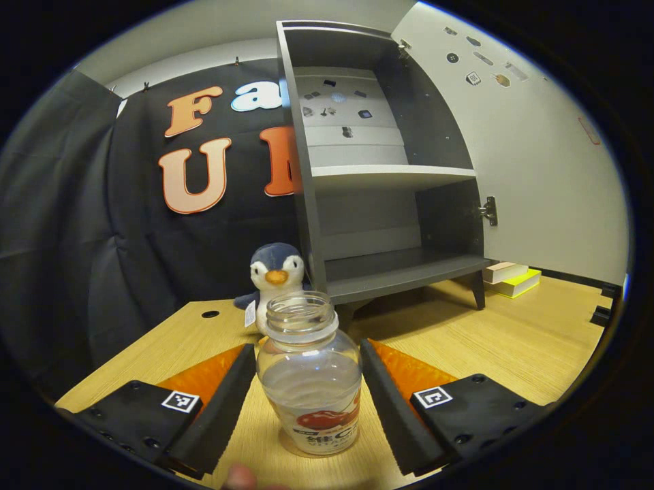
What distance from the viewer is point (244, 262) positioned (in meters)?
0.727

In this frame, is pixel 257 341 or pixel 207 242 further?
pixel 207 242

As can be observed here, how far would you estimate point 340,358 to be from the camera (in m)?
0.108

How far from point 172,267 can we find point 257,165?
55.4 cm

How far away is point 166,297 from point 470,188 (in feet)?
3.611

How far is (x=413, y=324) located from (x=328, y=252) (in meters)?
0.296

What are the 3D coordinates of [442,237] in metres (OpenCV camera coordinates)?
(0.299, -0.021, 0.507)

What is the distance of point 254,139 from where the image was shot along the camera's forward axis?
0.703 metres

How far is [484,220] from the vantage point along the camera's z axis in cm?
34.3

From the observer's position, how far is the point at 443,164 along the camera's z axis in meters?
0.454

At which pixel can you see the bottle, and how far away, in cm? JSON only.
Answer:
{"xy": [309, 381], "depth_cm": 9.7}

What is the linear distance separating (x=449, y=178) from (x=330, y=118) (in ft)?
1.399

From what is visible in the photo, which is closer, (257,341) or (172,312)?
(257,341)

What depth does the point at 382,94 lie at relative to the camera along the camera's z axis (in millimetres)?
604

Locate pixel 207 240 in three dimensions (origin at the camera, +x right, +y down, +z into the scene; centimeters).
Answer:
(-42.5, -1.9, 69.5)

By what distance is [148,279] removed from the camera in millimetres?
659

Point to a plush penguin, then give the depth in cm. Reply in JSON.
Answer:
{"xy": [275, 272], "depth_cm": 34.8}

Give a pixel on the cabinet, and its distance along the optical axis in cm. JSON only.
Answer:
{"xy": [386, 170], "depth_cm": 30.5}

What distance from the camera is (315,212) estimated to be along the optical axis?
0.974 feet

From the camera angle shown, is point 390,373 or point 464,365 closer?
point 390,373
